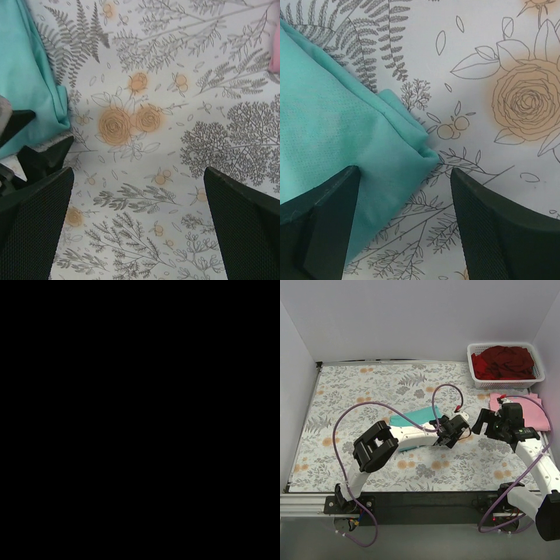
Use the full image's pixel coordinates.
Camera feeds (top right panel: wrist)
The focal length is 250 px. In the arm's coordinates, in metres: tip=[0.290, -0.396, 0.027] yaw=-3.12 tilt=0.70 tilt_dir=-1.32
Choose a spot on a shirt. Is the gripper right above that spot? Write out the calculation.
Shirt: pixel (281, 114)
Spot straight below the gripper: (402, 172)
Offset right in the image ≈ -0.061 m
Offset up in the image ≈ 0.034 m
Image right, in the arm's axes = (cos(yaw), sin(yaw)) = (cos(-3.12), sin(-3.12)) = (-1.000, -0.022)
Image up, in the arm's axes = (-sin(yaw), cos(yaw)) = (0.022, -1.000)
Move = offset right × image right + offset up × image up = -0.061 × (-1.000, -0.022) + 0.034 × (0.022, -1.000) = (0.062, -0.033) m
Target = tip + move = (0.290, -0.396) + (0.062, -0.033) = (0.352, -0.429) m
Length of the move = √(0.062² + (-0.033)²) = 0.070 m
Lined up (within 0.02 m)? 0.070 ≥ 0.02, so no
